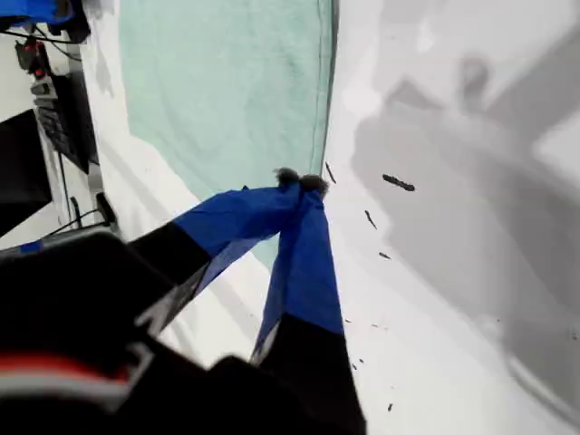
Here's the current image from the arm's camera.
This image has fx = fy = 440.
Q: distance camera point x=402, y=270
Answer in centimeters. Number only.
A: 19.6
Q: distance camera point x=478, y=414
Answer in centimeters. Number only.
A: 18.0
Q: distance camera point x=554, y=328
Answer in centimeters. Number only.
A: 14.6
